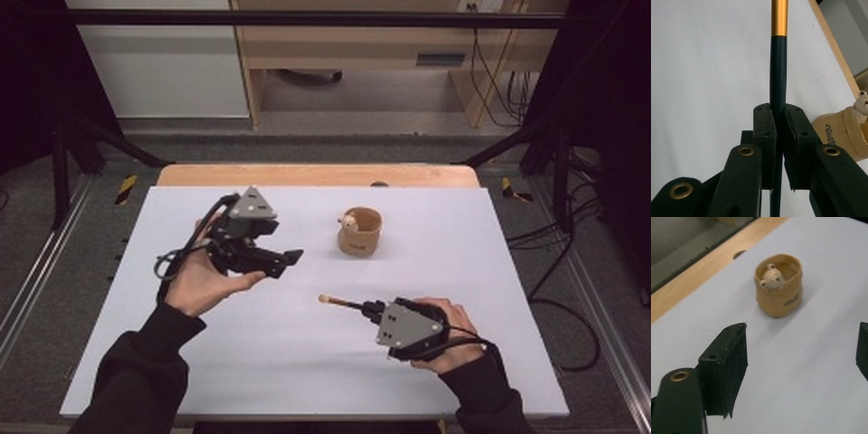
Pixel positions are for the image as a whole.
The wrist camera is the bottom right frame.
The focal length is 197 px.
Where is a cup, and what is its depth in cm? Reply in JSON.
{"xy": [779, 286], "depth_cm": 28.8}
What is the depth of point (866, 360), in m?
0.09
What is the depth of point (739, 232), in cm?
53.9
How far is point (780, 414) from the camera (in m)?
0.27
